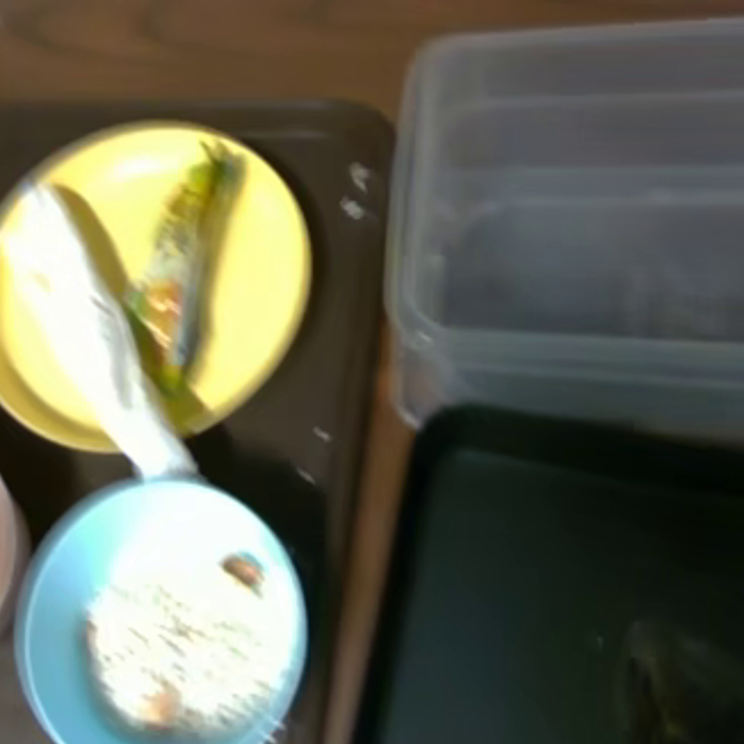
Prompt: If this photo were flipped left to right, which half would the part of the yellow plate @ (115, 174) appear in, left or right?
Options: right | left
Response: right

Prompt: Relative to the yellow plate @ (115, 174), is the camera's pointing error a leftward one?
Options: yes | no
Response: no

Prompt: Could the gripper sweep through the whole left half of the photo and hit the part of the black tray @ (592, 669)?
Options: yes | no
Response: no

